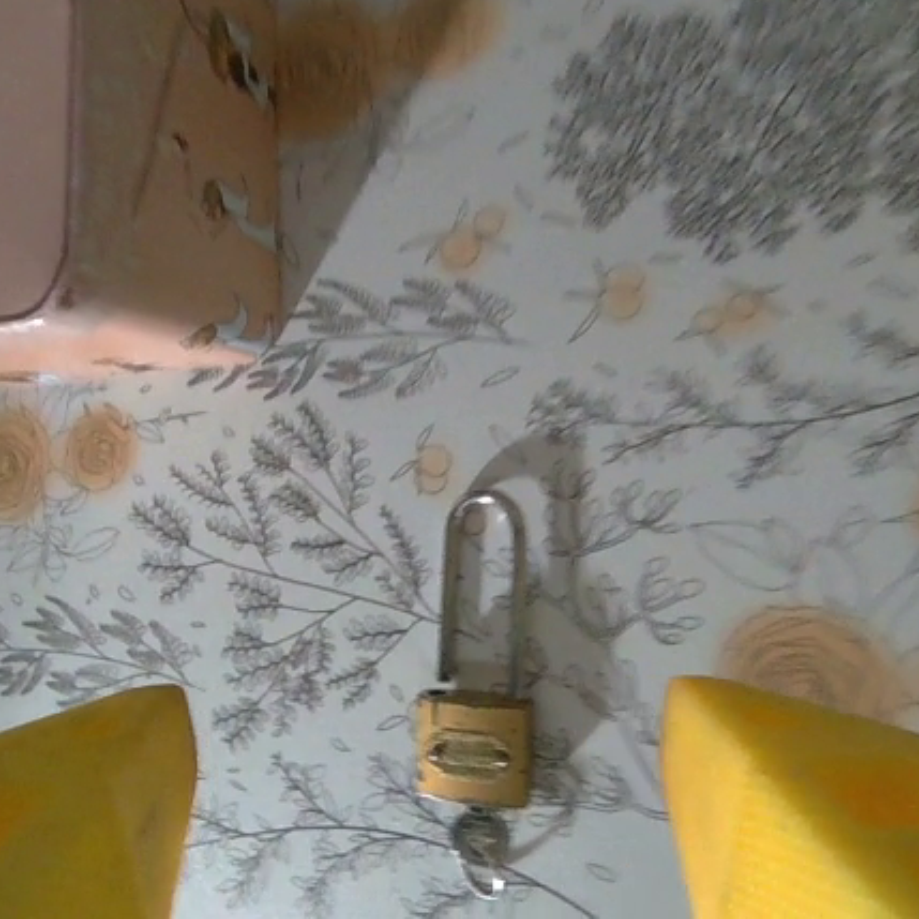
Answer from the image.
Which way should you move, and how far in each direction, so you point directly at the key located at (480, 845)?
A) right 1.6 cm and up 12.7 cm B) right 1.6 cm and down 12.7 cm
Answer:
B
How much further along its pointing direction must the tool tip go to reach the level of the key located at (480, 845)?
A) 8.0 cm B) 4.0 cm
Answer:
A
